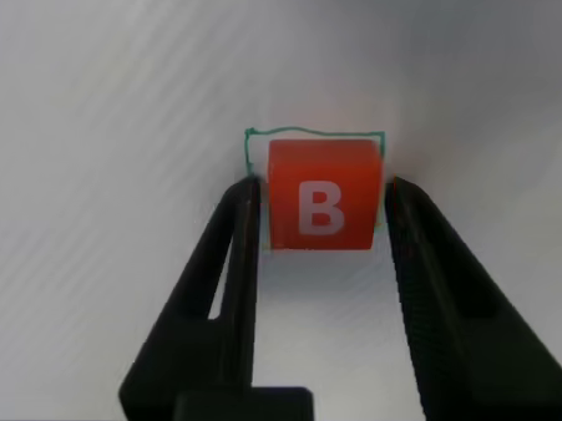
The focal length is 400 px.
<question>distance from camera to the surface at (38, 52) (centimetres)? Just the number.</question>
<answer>10.3</answer>
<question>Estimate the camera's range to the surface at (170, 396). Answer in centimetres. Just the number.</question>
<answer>6.6</answer>
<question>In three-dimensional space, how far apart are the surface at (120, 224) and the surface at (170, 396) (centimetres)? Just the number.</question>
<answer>7.9</answer>
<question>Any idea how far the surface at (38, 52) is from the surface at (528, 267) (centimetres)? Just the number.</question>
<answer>16.8</answer>
